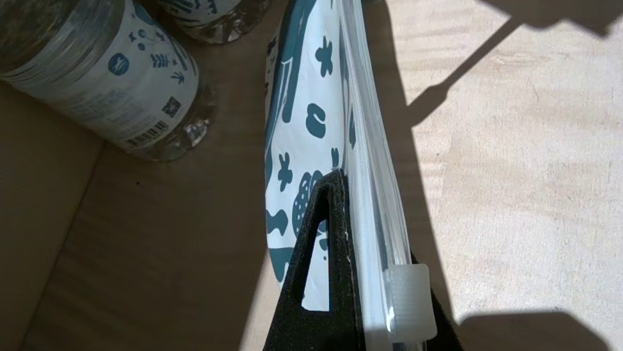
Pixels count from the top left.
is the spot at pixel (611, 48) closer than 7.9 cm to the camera No
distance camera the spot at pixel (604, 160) 16.8 cm
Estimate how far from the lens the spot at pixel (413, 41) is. 22.7 cm
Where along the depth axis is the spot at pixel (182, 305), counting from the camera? 21.6 cm
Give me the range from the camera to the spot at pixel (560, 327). 15.1 cm
